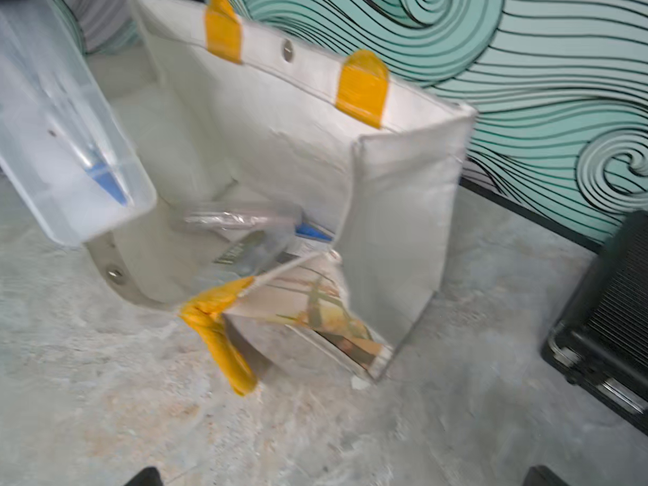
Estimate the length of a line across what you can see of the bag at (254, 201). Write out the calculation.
True size ≈ 20.5 cm
Opposite edges: (202, 334), (316, 47)
Size in pixels = sqrt((316 - 202)^2 + (334 - 47)^2) = 309 px
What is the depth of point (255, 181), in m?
0.424
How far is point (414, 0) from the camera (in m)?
0.446
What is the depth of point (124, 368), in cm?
35.8
